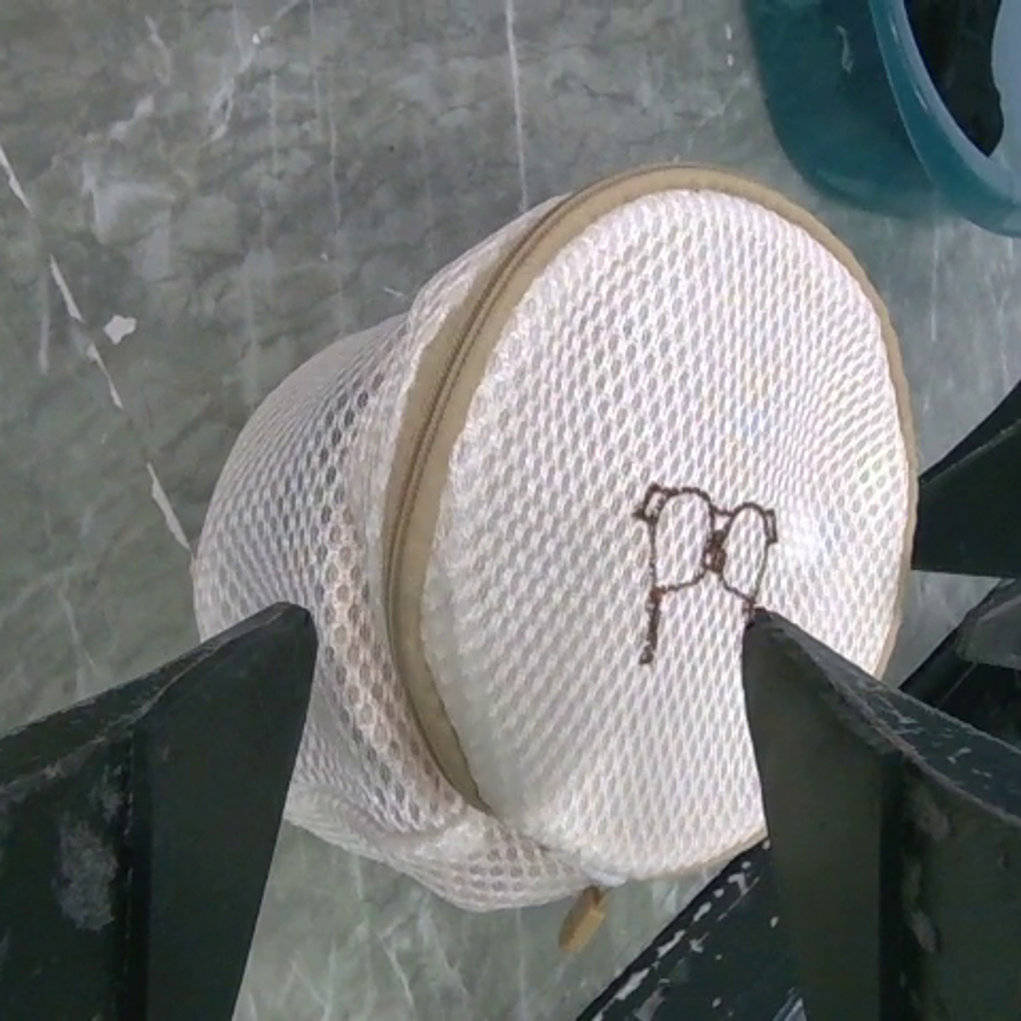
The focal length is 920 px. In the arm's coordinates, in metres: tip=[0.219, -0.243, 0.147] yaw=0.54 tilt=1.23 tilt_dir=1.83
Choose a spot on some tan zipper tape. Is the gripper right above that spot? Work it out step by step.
Tan zipper tape: at (454, 360)
Going straight down, the gripper lands at: (466, 632)
Gap right in the image ≈ -0.011 m
Gap up in the image ≈ 0.046 m
Image right, in the arm's axes = (cos(yaw), sin(yaw)) = (cos(0.54), sin(0.54)) = (0.858, 0.514)
Image up, in the arm's axes = (-sin(yaw), cos(yaw)) = (-0.514, 0.858)
Move = gap right * image right + gap up * image up = -0.011 * (0.858, 0.514) + 0.046 * (-0.514, 0.858) = (-0.033, 0.034) m
Target = tip + move = (0.219, -0.243) + (-0.033, 0.034) = (0.186, -0.209) m
Distance to move = sqrt((-0.033)^2 + 0.034^2) = 0.047 m
Lined up (within 0.02 m)? 0.047 >= 0.02, so no
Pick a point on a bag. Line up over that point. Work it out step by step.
Bag: at (586, 462)
Going straight down, the gripper lands at: (466, 632)
Gap right in the image ≈ 0.021 m
Gap up in the image ≈ 0.034 m
Image right, in the arm's axes = (cos(yaw), sin(yaw)) = (cos(0.54), sin(0.54)) = (0.858, 0.514)
Image up, in the arm's axes = (-sin(yaw), cos(yaw)) = (-0.514, 0.858)
Move = gap right * image right + gap up * image up = 0.021 * (0.858, 0.514) + 0.034 * (-0.514, 0.858) = (0.001, 0.040) m
Target = tip + move = (0.219, -0.243) + (0.001, 0.040) = (0.220, -0.203) m
Distance to move = sqrt(0.001^2 + 0.040^2) = 0.040 m
Already lined up (within 0.02 m)? 0.040 >= 0.02, so no
